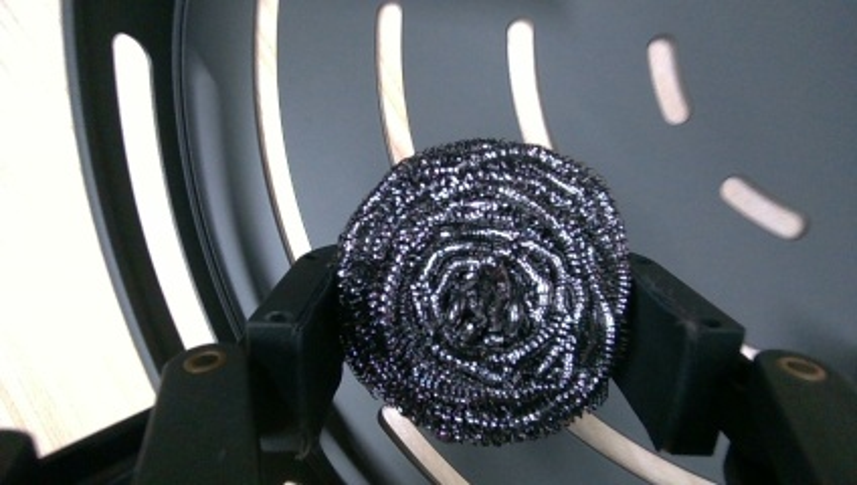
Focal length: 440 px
What depth would a depth sensor at the camera report for the round coiled steel-wool scourer at [484, 273]? Roughly is fine. That's 65 mm.
Give me the width of the round coiled steel-wool scourer at [484, 273], please. Roughly is fine. Roughly 47 mm.
